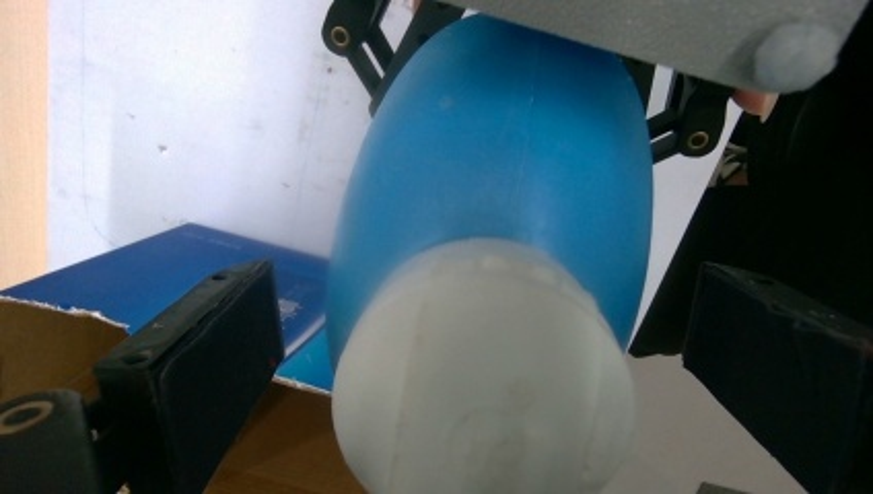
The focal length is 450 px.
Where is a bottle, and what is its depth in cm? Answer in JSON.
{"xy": [489, 260], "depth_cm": 6.5}
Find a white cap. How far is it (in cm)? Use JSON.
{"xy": [482, 387], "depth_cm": 5.9}
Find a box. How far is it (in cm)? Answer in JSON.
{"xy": [91, 309], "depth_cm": 22.6}
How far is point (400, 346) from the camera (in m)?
0.061
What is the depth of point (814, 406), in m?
0.062
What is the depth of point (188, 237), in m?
0.339
